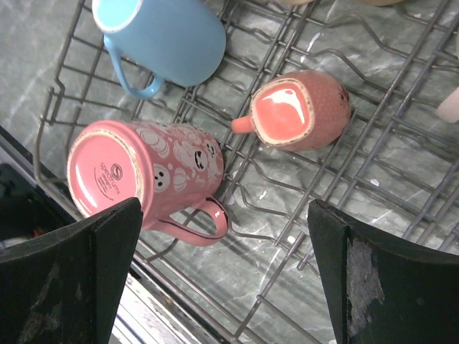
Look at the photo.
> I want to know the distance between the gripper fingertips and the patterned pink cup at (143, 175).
I estimate 73 mm.
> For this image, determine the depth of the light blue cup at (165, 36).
Roughly 231 mm from the viewpoint.
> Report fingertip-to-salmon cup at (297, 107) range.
That's about 78 mm.
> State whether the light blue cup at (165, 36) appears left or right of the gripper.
Left, I think.
